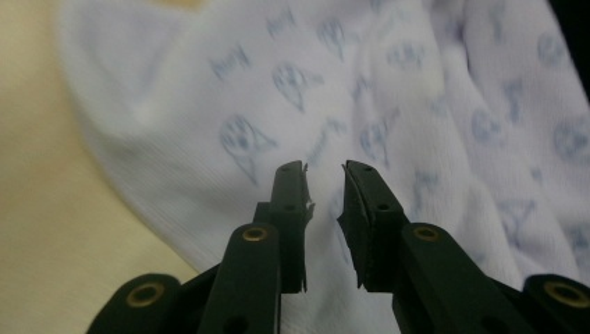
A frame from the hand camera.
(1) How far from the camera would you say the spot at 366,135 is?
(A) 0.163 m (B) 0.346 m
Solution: A
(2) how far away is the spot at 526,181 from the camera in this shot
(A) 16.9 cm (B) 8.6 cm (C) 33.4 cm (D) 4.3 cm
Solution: A
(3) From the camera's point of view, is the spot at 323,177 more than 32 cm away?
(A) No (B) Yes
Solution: A
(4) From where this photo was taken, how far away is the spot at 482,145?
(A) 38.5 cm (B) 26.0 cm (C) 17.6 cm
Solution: C
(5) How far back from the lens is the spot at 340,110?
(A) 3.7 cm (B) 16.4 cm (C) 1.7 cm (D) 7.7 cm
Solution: B
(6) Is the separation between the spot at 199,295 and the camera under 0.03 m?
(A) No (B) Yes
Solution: A
